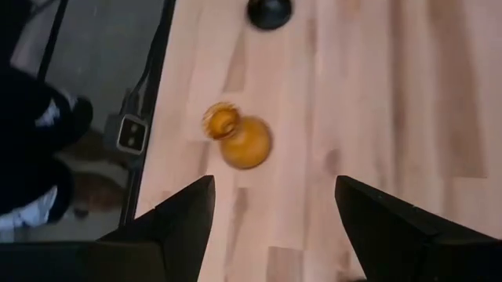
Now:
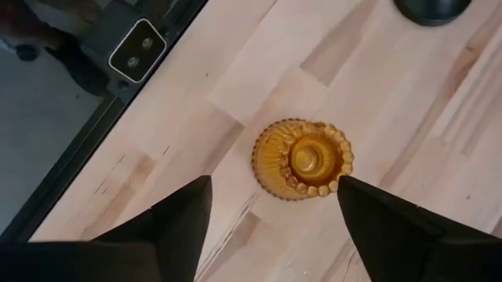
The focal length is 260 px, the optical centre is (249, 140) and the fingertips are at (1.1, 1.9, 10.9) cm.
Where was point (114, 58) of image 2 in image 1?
[120, 141]
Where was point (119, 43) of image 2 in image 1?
[119, 133]
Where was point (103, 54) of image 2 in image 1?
[114, 142]
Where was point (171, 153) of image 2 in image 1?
[178, 181]
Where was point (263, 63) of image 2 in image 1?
[202, 101]
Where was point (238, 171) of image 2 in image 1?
[219, 167]
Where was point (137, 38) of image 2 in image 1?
[127, 127]
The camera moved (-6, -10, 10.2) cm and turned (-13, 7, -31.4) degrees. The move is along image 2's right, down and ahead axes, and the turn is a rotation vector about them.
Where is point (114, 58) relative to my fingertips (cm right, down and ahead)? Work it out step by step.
Same point in image 1: (120, 141)
Lens distortion: small
Without the rotation = (120, 141) rotated by (13, -7, 31.4) degrees = (108, -5)
Disparity in y = -5 - 58 = -63 px
Pixels from centre = -5 - 140 = -145 px
Depth = (focal length * move down - pixels from centre * move ahead) / disparity = (260 * (-10) - (-145) * 10.2) / (-63) = (-2600 - (-1479)) / (-63) = -1121 / (-63) = 17.8 cm
Right of the camera = (x - centre x) * depth / focal length = (114 - 249) * 17.8 / 260 = -9.2 cm
Down from the camera = (y - centre y) * depth / focal length = (58 - 140) * 17.8 / 260 = -5.6 cm
From the fingertips = (right, down, depth) - fingertips = (-9.2, -5.6, 17.8) - (1.1, 1.9, 10.9) = (-10.3, -7.5, 6.9) cm
Between the fingers? no
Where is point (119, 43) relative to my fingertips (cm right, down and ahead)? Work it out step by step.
Same point in image 1: (119, 133)
Lens distortion: small
Without the rotation = (119, 133) rotated by (13, -7, 31.4) degrees = (111, -14)
Disparity in y = -14 - 43 = -57 px
Pixels from centre = -14 - 140 = -154 px
Depth = (focal length * move down - pixels from centre * move ahead) / disparity = (260 * (-10) - (-154) * 10.2) / (-57) = (-2600 - (-1570.8)) / (-57) = -1029.2 / (-57) = 18.1 cm
Right of the camera: about -9.2 cm
Down from the camera: about -6.8 cm
From the fingertips = (right, down, depth) - fingertips = (-9.2, -6.8, 18.1) - (1.1, 1.9, 10.9) = (-10.3, -8.7, 7.2) cm
Between the fingers? no
